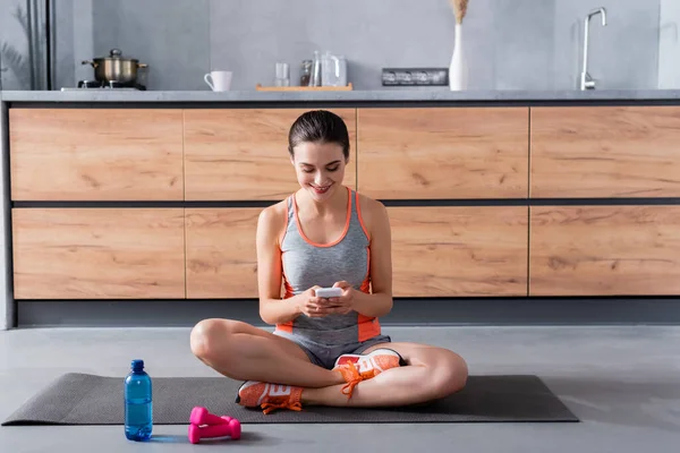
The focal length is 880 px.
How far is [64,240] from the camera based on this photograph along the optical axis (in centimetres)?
341

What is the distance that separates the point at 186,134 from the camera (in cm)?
340

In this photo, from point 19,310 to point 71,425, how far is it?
62.0 inches

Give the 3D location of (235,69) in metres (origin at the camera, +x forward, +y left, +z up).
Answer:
(4.09, 0.49, 0.73)

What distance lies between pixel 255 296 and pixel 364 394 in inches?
53.6

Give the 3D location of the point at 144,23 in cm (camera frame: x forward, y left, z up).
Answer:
(406, 90, 94)

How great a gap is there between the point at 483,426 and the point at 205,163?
5.76 feet

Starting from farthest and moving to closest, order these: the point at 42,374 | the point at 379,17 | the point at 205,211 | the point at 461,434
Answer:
the point at 379,17, the point at 205,211, the point at 42,374, the point at 461,434

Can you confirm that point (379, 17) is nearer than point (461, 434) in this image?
No

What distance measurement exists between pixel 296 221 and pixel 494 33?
7.06ft

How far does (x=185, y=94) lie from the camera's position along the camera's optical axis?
11.0 ft

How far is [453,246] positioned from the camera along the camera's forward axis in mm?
3408

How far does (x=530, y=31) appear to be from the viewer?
13.3 ft

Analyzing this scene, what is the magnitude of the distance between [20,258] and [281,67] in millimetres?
1408

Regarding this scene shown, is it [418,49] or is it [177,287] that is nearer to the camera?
[177,287]

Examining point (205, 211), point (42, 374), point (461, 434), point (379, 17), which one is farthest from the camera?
point (379, 17)

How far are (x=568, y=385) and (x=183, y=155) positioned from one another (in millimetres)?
1714

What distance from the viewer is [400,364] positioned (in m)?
2.19

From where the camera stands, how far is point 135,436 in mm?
1928

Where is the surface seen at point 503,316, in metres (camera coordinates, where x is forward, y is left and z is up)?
(3.50, -0.65, -0.36)

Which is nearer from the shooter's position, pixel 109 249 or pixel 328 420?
pixel 328 420

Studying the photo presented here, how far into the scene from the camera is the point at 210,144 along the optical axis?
340cm

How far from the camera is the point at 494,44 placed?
13.4 ft
